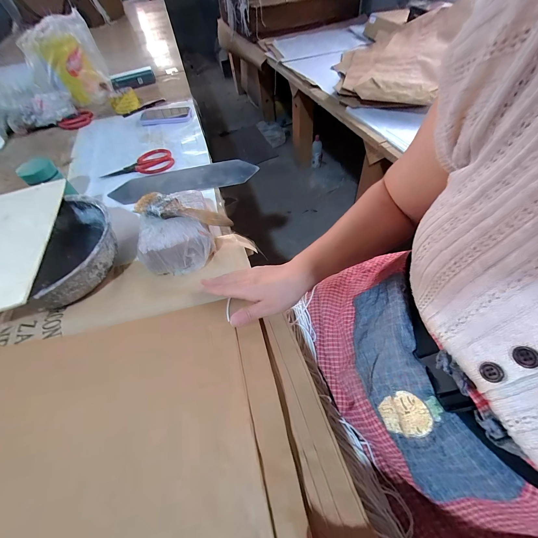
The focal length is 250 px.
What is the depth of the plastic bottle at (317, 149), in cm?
152.2
